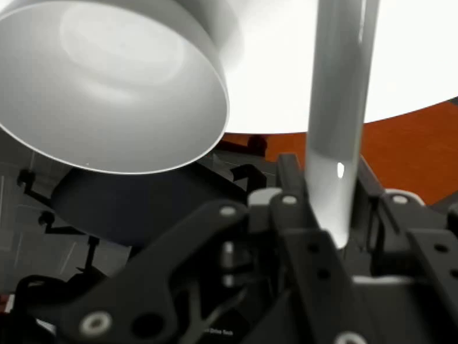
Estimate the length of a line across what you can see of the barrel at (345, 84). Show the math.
Physical span ≈ 1.8 cm
Edges: (312, 81), (367, 86)
Span in the image = sqrt((367 - 312)^2 + (86 - 81)^2) = 55 px
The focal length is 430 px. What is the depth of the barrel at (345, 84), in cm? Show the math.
Distance from the camera = focal length * physical span / span in the image = 430 * 1.8 / 55 = 14.1 cm
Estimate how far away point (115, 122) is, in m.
0.37
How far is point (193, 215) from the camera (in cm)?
11.8
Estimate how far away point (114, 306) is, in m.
0.09
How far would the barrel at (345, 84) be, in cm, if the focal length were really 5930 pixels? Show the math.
Distance from the camera = focal length * physical span / span in the image = 5930 * 1.8 / 55 = 194.1 cm
